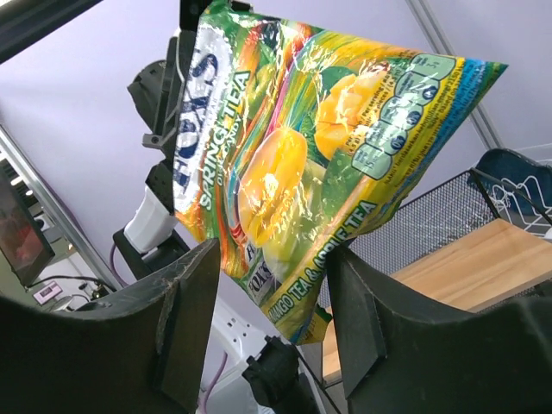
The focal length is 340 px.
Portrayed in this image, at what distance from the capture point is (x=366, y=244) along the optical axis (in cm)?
49.4

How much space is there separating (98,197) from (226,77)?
761 mm

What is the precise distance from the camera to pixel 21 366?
0.039 metres

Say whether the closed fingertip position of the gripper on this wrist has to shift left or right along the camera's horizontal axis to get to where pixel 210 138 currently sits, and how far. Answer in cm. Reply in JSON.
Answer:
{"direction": "left", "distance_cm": 3.1}

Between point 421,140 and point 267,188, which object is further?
point 267,188

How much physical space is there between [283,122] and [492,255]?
367 mm

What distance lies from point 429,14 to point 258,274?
3.060ft

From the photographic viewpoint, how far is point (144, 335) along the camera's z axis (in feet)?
0.214

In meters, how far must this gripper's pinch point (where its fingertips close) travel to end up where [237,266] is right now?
0.021

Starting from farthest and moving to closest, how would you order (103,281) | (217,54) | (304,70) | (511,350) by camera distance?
(103,281)
(217,54)
(304,70)
(511,350)

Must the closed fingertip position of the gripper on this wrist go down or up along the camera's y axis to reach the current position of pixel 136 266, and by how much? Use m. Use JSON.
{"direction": "down", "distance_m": 0.081}

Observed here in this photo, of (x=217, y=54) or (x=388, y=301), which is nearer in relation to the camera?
(x=388, y=301)

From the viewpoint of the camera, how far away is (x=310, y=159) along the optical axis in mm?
130

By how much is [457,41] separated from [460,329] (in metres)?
0.961

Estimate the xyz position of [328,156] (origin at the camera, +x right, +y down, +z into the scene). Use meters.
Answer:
(0.019, -0.018, 0.124)

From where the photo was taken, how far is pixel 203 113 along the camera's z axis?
0.573ft

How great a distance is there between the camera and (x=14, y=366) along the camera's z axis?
0.125 ft

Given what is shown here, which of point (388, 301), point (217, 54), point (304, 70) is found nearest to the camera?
point (388, 301)

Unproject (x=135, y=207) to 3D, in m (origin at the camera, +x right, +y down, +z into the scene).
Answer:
(-0.342, 0.002, 0.814)

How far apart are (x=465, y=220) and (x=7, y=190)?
86.3 centimetres

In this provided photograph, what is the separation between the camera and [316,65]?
0.427 ft

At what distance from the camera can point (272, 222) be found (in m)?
0.140

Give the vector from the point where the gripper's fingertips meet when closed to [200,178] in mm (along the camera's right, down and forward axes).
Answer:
(-38, -33, 28)

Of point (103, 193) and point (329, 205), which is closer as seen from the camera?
point (329, 205)

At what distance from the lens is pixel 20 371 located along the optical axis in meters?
0.039

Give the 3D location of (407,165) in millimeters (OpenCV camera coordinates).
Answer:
(42, -13, 109)

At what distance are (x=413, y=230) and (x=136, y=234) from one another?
423mm
